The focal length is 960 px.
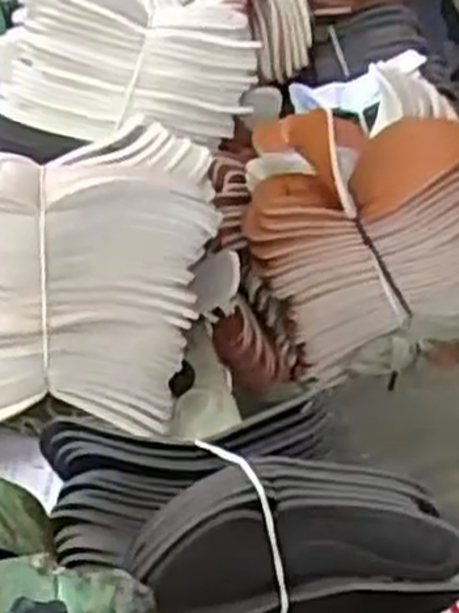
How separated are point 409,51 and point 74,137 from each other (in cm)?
36.6

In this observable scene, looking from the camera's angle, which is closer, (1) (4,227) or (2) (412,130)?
(1) (4,227)

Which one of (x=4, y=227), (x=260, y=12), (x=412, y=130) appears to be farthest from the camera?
(x=260, y=12)

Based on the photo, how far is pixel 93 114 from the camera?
980mm

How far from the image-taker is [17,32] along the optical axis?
38.37 inches

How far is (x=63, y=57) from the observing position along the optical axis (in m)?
0.963

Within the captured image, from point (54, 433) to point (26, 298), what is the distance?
149 mm

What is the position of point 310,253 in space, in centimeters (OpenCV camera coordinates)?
(7.9, -5.1, 98.7)

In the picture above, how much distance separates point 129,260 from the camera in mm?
861

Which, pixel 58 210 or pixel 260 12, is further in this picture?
pixel 260 12

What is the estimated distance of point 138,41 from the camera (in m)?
0.965

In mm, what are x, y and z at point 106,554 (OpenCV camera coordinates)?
(-85, 172, 655)

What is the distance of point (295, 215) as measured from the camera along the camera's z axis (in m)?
0.966

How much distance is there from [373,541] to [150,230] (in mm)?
345

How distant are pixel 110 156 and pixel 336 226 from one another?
235 mm

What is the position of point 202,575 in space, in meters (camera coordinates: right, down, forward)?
(-0.018, 0.184, 0.650)

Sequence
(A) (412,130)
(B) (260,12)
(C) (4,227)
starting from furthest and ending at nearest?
1. (B) (260,12)
2. (A) (412,130)
3. (C) (4,227)

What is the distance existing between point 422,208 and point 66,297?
35.4 centimetres

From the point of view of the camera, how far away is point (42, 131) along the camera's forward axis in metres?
0.986

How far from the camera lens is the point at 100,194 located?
32.39 inches

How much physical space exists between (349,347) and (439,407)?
0.152 m

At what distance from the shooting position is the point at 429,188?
37.08 inches
